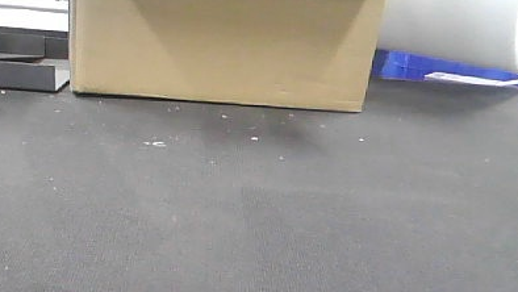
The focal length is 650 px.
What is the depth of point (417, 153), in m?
0.795
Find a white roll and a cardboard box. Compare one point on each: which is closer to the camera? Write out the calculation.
White roll: at (488, 3), depth ~ 102.6 cm
Cardboard box: at (242, 19), depth ~ 92.4 cm
Comparison: 92.4 < 102.6
Closer: cardboard box
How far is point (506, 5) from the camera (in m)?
1.013
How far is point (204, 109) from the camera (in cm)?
92.3
